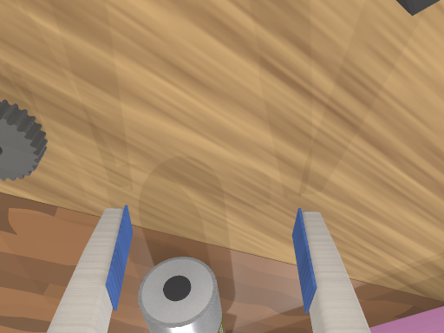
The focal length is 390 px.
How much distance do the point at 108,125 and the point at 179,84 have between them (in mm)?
29

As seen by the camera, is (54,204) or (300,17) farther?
(54,204)

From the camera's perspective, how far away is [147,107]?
12.5 centimetres

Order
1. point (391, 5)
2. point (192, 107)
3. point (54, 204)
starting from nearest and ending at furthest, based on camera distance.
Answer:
point (391, 5), point (192, 107), point (54, 204)

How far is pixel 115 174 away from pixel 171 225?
0.109 ft

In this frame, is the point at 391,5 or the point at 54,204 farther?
the point at 54,204

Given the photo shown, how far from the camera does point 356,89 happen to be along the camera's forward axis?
12.0cm

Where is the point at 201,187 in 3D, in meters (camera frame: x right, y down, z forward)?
(-0.008, 0.008, 0.147)

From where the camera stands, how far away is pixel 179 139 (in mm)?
133

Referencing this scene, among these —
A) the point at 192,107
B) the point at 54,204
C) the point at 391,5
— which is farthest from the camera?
the point at 54,204

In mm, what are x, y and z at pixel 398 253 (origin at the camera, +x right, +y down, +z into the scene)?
(77, 38, 172)

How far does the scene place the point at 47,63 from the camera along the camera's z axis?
0.115 meters

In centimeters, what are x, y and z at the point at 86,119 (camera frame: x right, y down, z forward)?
(-4.4, -1.5, 12.8)

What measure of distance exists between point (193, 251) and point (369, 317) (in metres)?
0.106

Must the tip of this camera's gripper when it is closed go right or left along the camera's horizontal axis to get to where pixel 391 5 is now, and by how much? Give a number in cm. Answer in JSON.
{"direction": "right", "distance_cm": 4.8}

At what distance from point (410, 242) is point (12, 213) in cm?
16.5

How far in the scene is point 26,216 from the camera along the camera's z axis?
158 mm

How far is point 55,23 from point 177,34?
3.3 cm

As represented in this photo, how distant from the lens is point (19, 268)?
0.181 m

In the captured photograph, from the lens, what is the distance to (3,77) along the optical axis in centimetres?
11.8

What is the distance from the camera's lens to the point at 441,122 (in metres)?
0.127

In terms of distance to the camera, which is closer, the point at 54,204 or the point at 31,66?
the point at 31,66

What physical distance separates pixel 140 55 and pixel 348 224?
0.105m

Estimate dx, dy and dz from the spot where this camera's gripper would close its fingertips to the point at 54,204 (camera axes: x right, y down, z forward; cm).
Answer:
(-6.3, -0.5, 0.7)

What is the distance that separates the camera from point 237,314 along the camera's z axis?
206mm

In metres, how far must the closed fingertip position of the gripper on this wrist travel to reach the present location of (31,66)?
0.079
